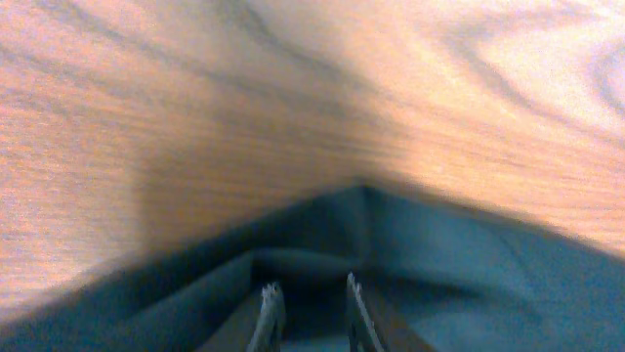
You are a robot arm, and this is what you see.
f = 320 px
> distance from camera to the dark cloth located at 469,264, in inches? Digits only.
5.6
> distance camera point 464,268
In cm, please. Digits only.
14.1
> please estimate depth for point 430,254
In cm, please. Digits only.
13.8
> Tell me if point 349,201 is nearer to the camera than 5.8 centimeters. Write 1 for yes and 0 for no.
0
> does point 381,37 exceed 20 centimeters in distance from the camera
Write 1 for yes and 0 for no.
0
